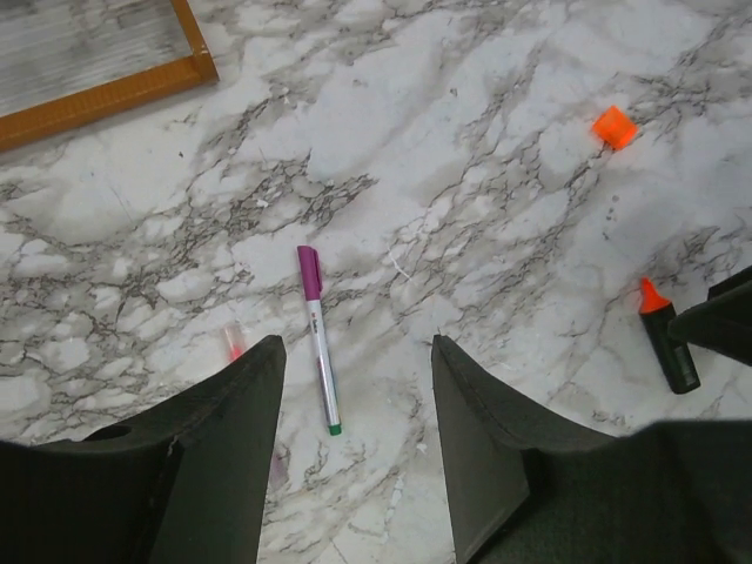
**For an observer opposite the camera and looking at it, does the orange cap at (615, 128) appear to the left of the purple cap at (307, 253)?**
yes

**Suppose a pointer is wrongly resting on the purple cap at (307, 253) instead of the orange cap at (615, 128). To fix it, should it slide left or right in the picture?**
right

